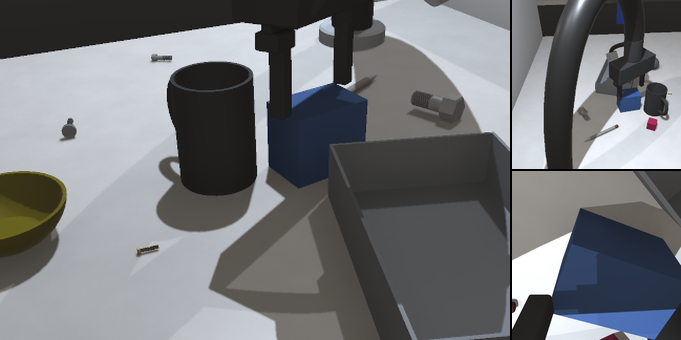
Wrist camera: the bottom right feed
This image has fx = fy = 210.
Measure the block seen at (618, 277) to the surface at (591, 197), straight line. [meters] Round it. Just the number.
0.07

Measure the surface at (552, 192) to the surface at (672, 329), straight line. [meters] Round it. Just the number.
0.13

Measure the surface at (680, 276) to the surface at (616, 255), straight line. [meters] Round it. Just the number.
0.04

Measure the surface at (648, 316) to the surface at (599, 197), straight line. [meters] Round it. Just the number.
0.09

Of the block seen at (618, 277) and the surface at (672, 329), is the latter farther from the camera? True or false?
True

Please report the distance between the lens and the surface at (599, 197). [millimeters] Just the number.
158

